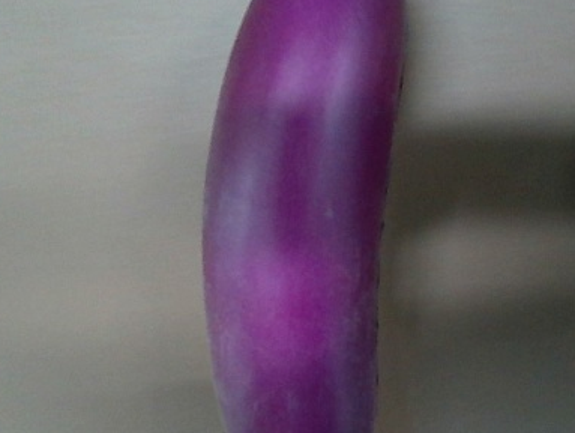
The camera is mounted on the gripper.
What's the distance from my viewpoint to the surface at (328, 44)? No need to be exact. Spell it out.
Four inches
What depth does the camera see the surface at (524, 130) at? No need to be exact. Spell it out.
Six inches
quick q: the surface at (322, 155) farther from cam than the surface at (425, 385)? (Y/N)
N
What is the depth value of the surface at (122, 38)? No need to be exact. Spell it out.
Seven inches
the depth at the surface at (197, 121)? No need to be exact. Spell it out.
Seven inches
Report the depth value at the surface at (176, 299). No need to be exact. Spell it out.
Eight inches
